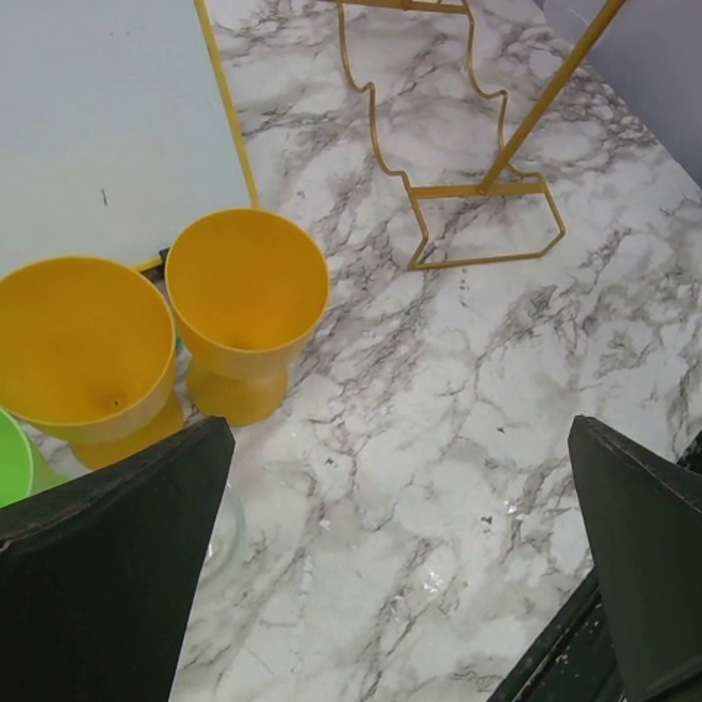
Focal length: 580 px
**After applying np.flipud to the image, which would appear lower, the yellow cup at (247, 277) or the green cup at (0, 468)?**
the yellow cup

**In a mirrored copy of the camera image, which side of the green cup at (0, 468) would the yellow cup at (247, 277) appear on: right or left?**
left

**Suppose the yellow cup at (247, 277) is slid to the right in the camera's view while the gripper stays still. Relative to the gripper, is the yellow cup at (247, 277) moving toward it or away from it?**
toward it

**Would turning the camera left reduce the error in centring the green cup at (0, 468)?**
yes

